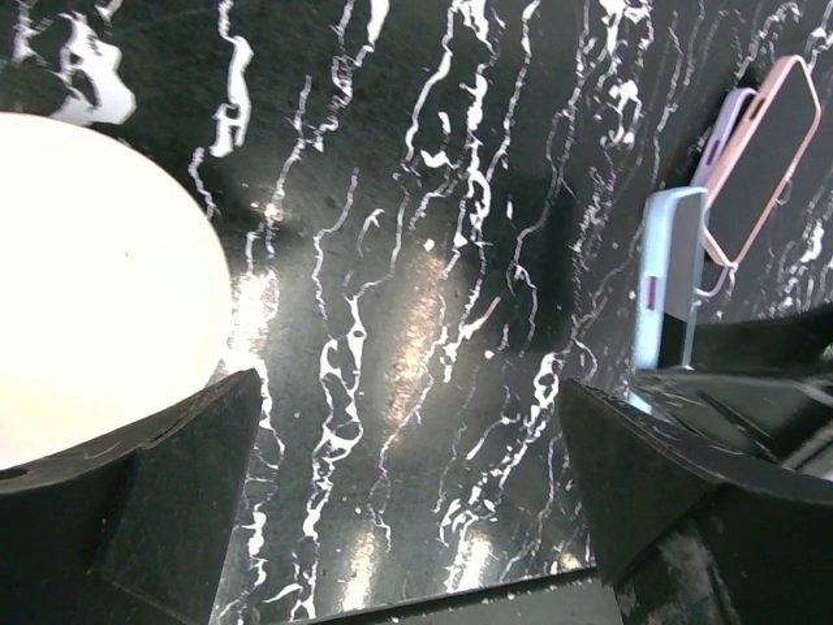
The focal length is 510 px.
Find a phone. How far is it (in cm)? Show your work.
Position in the image: (768, 143)
Opposite edges: (708, 250), (808, 71)
Span in the image = √((808 − 708)² + (250 − 71)²) = 205 px
Actual span ≈ 15.4 cm
Distance = focal length × actual span ÷ span in the image = 510 × 15.4 ÷ 205 = 38.3 cm
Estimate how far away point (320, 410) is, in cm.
29.4
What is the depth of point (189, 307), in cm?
19.7
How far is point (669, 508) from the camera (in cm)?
8.3
